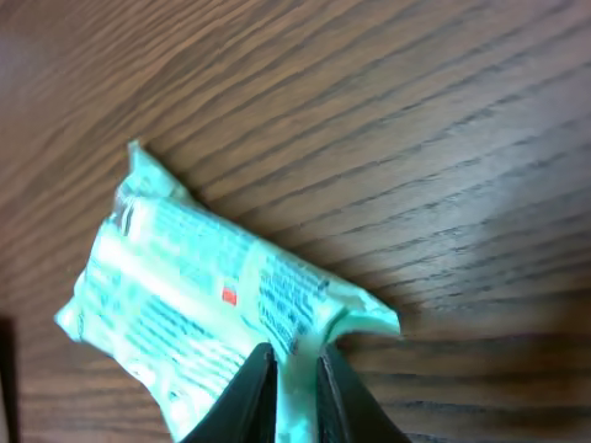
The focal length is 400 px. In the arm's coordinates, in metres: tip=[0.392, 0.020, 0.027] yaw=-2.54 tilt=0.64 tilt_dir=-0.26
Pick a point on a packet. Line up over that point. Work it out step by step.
Packet: pixel (192, 293)
Spot straight below the gripper: (346, 332)
Offset right in the picture ≈ -0.051 m
Offset up in the picture ≈ 0.011 m
Picture right, in the arm's axes = (cos(yaw), sin(yaw)) = (cos(-2.54), sin(-2.54)) = (-0.824, -0.566)
Picture up, in the arm's axes = (-sin(yaw), cos(yaw)) = (0.566, -0.824)
Move = offset right × picture right + offset up × picture up = -0.051 × (-0.824, -0.566) + 0.011 × (0.566, -0.824) = (0.048, 0.020) m
Target = tip + move = (0.392, 0.020) + (0.048, 0.020) = (0.440, 0.040) m
Distance to move = √(0.048² + 0.020²) = 0.052 m
Lined up before the move (within 0.02 m)? 0.052 ≥ 0.02, so no
